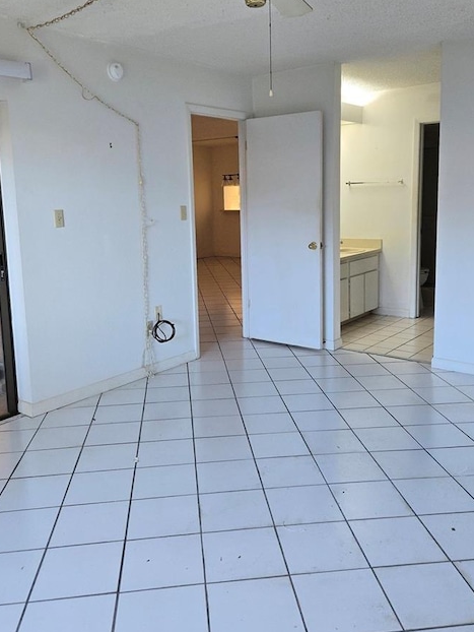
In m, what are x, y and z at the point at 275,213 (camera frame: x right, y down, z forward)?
(0.33, -0.89, 4.57)

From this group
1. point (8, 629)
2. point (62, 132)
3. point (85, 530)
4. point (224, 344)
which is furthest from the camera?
point (224, 344)

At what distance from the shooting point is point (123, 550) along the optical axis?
2093mm

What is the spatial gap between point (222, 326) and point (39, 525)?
3.41m

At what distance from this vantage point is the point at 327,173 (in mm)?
4289

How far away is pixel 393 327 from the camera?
531 cm

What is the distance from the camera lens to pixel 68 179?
130 inches

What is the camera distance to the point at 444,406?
3350 mm

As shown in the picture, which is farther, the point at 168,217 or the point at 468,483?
the point at 168,217

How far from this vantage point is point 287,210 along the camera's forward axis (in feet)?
14.7

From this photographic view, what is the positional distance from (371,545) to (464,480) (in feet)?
2.29

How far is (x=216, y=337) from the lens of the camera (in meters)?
5.10

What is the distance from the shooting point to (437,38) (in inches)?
137

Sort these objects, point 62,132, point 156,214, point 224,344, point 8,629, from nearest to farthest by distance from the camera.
point 8,629
point 62,132
point 156,214
point 224,344

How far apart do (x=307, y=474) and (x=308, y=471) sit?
19 millimetres

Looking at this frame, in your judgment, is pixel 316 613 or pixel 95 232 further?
pixel 95 232

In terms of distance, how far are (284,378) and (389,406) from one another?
0.83 metres

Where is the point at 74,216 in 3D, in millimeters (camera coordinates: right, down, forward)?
(-1040, -637, 3364)

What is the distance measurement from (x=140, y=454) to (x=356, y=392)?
1533 mm

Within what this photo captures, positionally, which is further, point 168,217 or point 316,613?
point 168,217

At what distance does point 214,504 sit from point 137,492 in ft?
1.22

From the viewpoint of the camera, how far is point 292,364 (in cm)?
425

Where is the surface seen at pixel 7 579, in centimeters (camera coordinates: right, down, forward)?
(-81, 93, 196)
